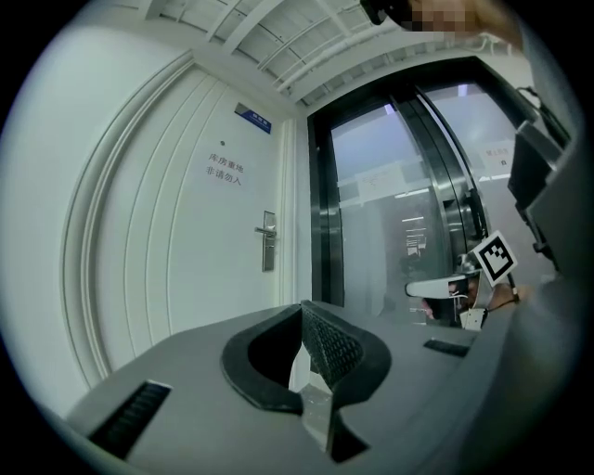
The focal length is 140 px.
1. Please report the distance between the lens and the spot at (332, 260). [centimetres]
102.1 cm
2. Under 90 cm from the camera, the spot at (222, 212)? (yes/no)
Yes
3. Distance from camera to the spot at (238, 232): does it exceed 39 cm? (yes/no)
Yes
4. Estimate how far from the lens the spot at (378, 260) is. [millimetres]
820 mm
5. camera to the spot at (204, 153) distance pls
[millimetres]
537 mm
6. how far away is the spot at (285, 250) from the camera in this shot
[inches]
31.7 in
